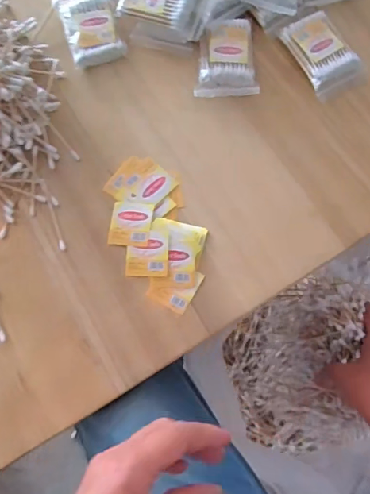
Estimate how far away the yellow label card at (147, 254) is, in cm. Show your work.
Endpoints: (152, 229), (152, 277)
Actual size ≈ 4.5 cm
Size in the image = 277 − 229 = 48 px
Focal length ≈ 450 px
Distance = focal length × actual size ÷ size in the image = 450 × 4.5 ÷ 48 = 42.2 cm
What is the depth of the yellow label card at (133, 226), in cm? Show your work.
Endpoints: (110, 223), (151, 223)
Actual size ≈ 3.9 cm
Size in the image = 151 − 110 = 41 px
Distance = focal length × actual size ÷ size in the image = 450 × 3.9 ÷ 41 = 42.8 cm
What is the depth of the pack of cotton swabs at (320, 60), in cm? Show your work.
Endpoints: (300, 19), (344, 86)
Actual size ≈ 8.4 cm
Size in the image = √((344 − 300)² + (86 − 19)²) = 80 px
Distance = focal length × actual size ÷ size in the image = 450 × 8.4 ÷ 80 = 47.2 cm
